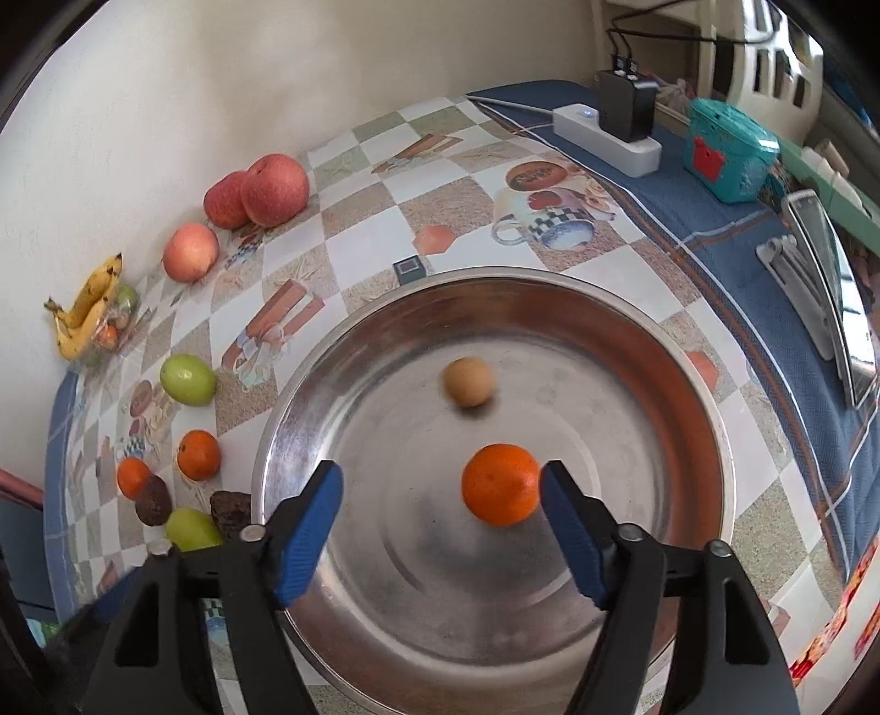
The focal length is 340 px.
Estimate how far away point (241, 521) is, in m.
0.152
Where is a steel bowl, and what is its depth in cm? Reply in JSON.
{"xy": [709, 462], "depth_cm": 11.3}
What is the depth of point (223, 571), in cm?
5.6
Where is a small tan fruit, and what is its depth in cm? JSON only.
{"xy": [468, 381], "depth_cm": 17.1}
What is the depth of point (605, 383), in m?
0.163
